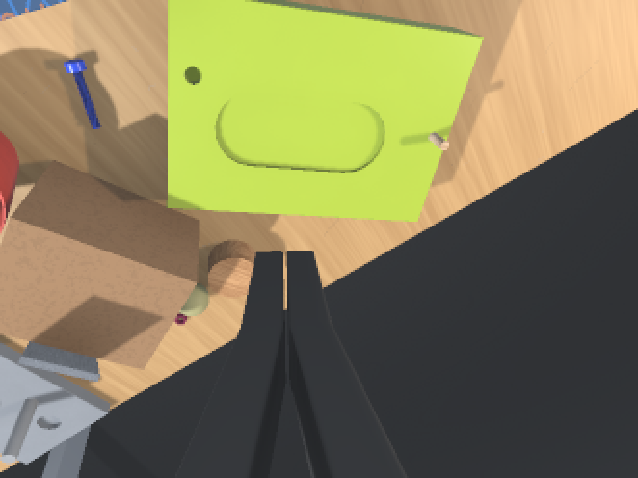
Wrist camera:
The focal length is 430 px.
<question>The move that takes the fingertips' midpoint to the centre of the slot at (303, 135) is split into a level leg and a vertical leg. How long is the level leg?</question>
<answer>around 4.0 cm</answer>
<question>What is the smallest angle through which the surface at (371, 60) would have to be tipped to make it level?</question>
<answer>around 0 deg</answer>
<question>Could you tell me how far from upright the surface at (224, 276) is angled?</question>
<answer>around 90 deg</answer>
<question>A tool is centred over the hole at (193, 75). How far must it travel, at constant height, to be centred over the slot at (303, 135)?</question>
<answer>around 7.4 cm</answer>
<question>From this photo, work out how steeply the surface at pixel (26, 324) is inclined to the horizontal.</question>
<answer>around 0 deg</answer>
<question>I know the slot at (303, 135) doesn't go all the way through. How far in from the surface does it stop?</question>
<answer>around 0.3 cm</answer>
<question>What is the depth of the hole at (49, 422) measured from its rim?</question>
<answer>around 0.6 cm</answer>
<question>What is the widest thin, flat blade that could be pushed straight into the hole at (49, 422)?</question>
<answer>around 2.2 cm</answer>
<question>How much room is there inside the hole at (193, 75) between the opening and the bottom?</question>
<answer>around 0.7 cm</answer>
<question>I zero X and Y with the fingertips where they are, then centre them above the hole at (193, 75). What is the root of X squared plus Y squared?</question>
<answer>around 3.5 cm</answer>
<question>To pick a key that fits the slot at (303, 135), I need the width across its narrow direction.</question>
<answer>around 4.7 cm</answer>
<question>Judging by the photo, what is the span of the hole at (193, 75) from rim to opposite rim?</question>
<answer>around 1.0 cm</answer>
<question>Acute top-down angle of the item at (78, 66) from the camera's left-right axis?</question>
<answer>around 88 deg</answer>
